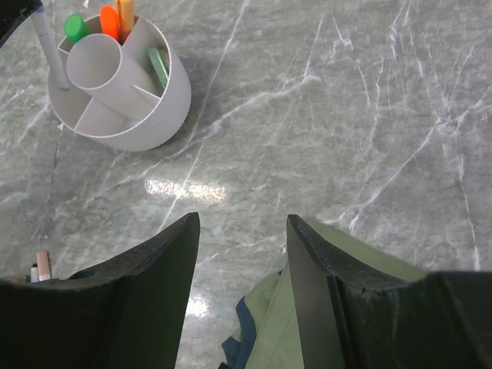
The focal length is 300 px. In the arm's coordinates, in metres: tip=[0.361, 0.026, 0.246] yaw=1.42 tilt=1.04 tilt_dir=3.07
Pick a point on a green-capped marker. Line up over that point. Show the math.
Green-capped marker: pixel (78, 30)
Spot straight below the gripper: (275, 227)
Error right in the picture ≈ -0.190 m
Error up in the picture ≈ 0.199 m
Picture right, in the arm's axes = (cos(yaw), sin(yaw)) = (cos(1.42), sin(1.42)) = (0.150, 0.989)
Picture up, in the arm's axes = (-sin(yaw), cos(yaw)) = (-0.989, 0.150)
Move = error right · picture right + error up · picture up = -0.190 · (0.150, 0.989) + 0.199 · (-0.989, 0.150) = (-0.225, -0.158) m
New position = tip + move = (0.361, 0.026) + (-0.225, -0.158) = (0.136, -0.132) m
Length of the move = √((-0.225)² + (-0.158)²) = 0.275 m
Lined up before moving (within 0.02 m)? 0.275 ≥ 0.02, so no
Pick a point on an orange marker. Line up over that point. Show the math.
Orange marker: pixel (108, 17)
Spot straight below the gripper: (275, 227)
Error right in the picture ≈ -0.160 m
Error up in the picture ≈ 0.214 m
Picture right, in the arm's axes = (cos(yaw), sin(yaw)) = (cos(1.42), sin(1.42)) = (0.150, 0.989)
Picture up, in the arm's axes = (-sin(yaw), cos(yaw)) = (-0.989, 0.150)
Move = error right · picture right + error up · picture up = -0.160 · (0.150, 0.989) + 0.214 · (-0.989, 0.150) = (-0.236, -0.126) m
New position = tip + move = (0.361, 0.026) + (-0.236, -0.126) = (0.125, -0.100) m
Length of the move = √((-0.236)² + (-0.126)²) = 0.268 m
Lined up before moving (within 0.02 m)? 0.268 ≥ 0.02, so no
